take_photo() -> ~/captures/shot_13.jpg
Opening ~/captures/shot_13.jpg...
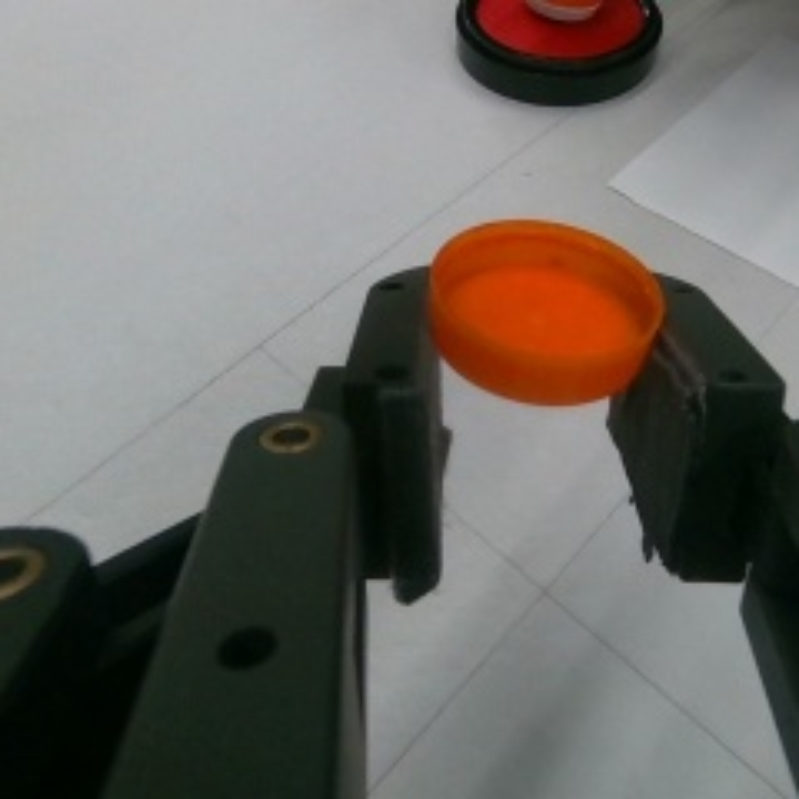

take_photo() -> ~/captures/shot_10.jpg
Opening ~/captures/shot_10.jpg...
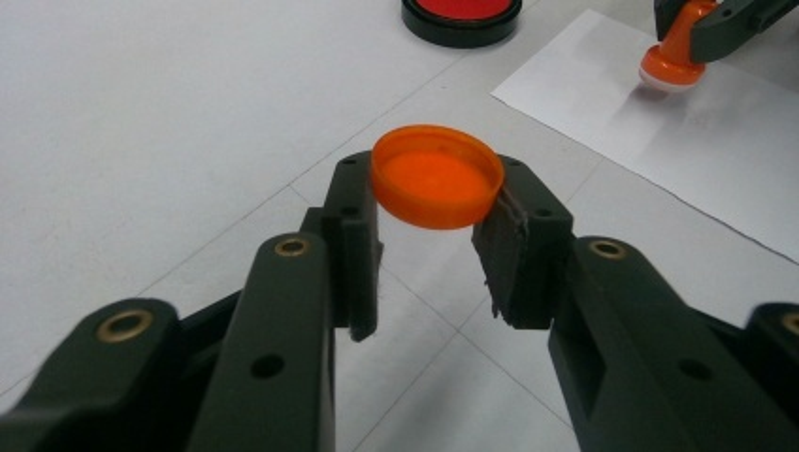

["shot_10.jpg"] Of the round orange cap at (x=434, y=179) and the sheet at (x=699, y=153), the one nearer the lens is the round orange cap.
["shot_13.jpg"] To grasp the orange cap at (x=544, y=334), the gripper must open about 32 millimeters.
